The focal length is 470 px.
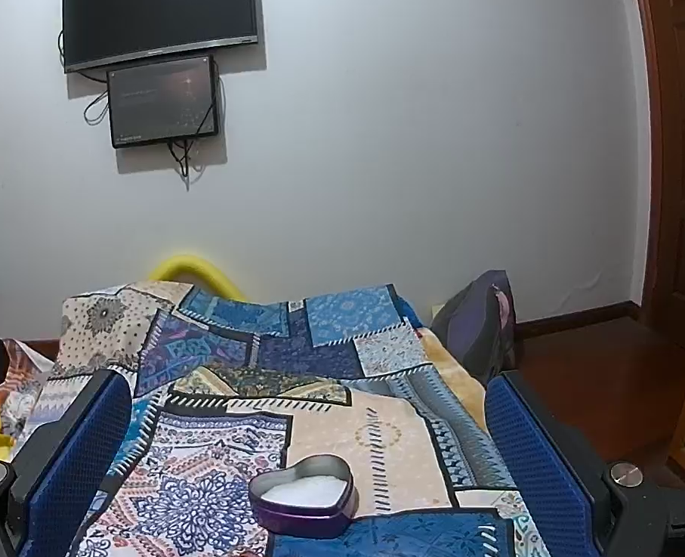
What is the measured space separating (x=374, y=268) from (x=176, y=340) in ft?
3.439

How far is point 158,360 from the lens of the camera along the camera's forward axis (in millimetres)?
740

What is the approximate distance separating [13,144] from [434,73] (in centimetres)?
164.2

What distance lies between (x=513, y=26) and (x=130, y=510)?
6.312ft

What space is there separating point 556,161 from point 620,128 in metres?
0.412

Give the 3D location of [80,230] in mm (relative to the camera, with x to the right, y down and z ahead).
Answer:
(-985, -171, 1559)

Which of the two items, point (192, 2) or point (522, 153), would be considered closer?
point (192, 2)

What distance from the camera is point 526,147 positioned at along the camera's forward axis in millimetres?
1718

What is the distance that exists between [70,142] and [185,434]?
4.656 ft

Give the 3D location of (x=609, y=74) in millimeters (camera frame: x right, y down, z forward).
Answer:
(1210, -873, 1683)

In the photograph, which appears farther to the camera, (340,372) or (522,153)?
(522,153)

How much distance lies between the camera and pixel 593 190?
1821mm

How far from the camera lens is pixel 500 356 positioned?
5.184 ft

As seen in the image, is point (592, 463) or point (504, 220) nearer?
point (592, 463)

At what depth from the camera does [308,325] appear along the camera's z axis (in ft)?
3.302

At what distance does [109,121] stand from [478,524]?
1663mm

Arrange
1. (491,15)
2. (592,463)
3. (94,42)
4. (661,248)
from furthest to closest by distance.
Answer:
1. (661,248)
2. (491,15)
3. (94,42)
4. (592,463)

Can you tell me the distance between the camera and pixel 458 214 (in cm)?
175.4

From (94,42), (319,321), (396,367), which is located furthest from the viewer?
(94,42)

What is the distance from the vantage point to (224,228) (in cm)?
164.2

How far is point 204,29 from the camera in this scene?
1.370m

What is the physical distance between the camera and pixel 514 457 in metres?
0.103

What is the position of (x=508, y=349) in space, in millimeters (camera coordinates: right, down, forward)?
(602, 259, 1604)
